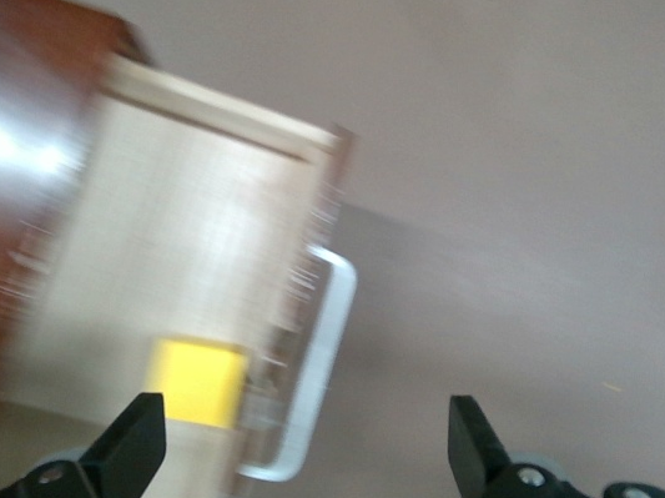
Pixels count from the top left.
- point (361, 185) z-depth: 51.2cm
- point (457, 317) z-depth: 50.8cm
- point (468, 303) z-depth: 51.0cm
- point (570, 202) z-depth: 53.1cm
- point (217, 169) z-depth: 34.7cm
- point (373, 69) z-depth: 52.4cm
